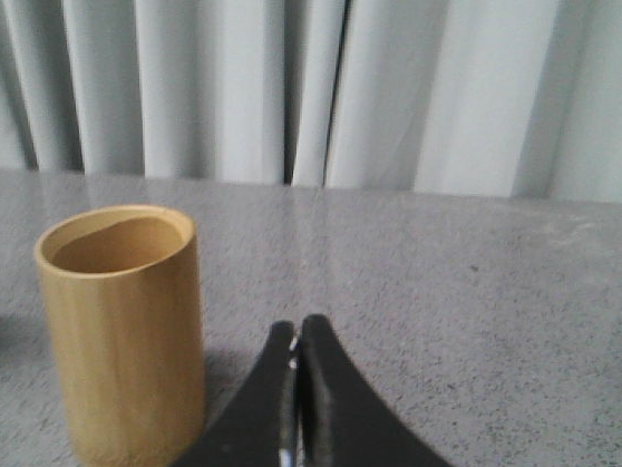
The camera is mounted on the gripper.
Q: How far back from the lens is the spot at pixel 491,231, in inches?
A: approx. 23.7 inches
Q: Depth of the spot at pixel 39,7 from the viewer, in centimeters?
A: approx. 66.4 centimeters
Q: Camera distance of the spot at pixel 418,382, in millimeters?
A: approx. 383 millimeters
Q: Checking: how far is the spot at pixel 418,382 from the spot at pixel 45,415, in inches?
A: approx. 9.5 inches
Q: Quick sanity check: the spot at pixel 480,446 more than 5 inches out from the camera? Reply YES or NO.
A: YES
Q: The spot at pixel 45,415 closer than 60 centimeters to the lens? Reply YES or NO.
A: YES
